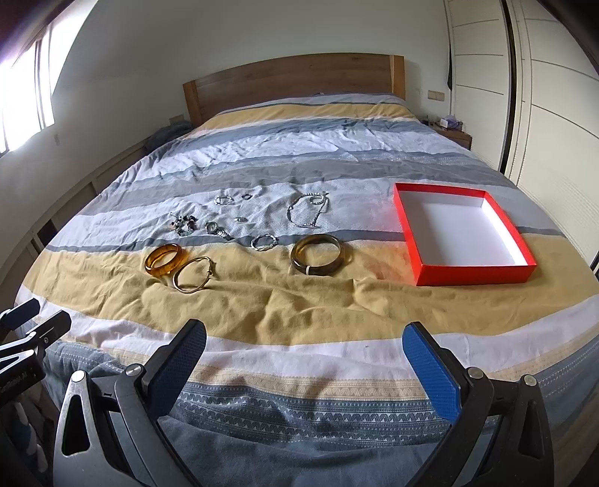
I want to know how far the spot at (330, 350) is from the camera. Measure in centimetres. 21.5
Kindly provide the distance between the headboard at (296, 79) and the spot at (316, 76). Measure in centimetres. 16.0
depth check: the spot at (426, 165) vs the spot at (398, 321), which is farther spot at (426, 165)
